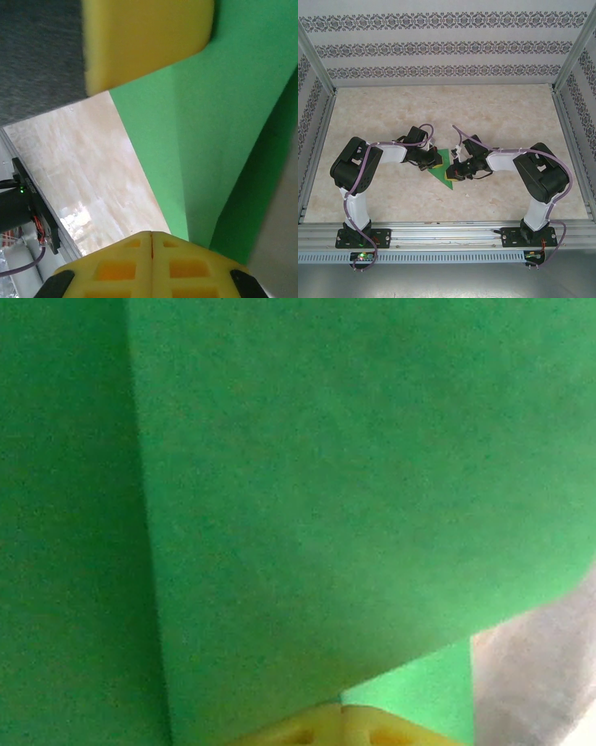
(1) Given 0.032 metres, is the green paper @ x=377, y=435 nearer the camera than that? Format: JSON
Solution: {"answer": false}
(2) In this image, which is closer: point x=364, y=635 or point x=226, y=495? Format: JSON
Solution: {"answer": "point x=226, y=495"}
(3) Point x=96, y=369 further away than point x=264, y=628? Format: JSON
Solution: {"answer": false}
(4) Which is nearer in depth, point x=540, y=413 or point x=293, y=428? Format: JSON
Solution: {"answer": "point x=293, y=428"}
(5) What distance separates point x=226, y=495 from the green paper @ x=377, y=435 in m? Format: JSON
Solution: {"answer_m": 0.022}
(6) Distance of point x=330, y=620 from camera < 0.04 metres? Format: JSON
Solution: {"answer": false}
